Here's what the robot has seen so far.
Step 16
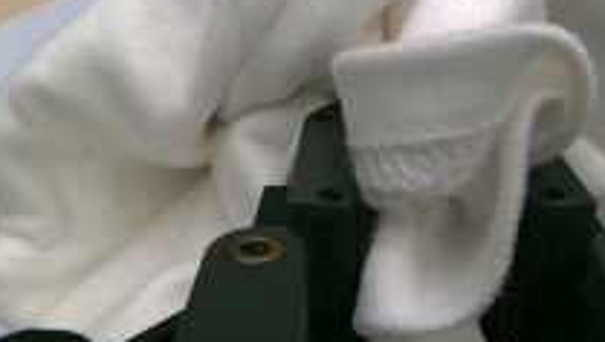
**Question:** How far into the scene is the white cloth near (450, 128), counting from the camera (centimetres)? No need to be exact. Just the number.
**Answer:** 8

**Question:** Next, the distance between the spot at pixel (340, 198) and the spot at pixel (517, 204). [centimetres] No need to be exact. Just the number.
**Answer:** 2

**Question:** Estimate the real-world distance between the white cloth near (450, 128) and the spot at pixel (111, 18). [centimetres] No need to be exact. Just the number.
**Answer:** 6

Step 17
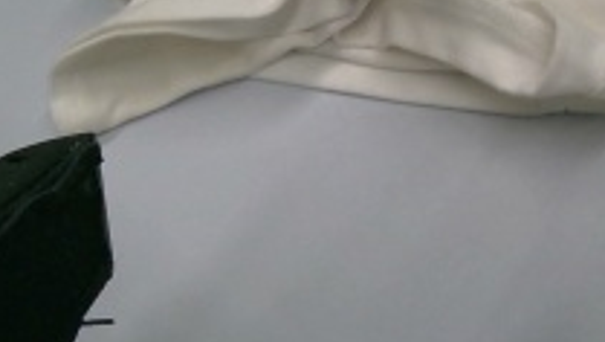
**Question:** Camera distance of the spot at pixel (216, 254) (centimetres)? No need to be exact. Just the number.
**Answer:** 21

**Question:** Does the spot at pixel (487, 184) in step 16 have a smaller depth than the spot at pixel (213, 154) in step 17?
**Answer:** Yes

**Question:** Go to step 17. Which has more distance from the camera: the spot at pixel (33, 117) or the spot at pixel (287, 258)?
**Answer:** spot at pixel (33, 117)

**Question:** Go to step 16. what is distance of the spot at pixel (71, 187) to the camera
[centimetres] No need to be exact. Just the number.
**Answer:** 13

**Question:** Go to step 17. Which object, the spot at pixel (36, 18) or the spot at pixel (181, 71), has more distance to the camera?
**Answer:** spot at pixel (36, 18)

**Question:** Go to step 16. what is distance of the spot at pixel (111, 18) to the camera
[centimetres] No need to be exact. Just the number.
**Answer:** 11

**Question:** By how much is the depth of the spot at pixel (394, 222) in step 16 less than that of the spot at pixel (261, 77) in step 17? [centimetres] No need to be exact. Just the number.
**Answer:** 16

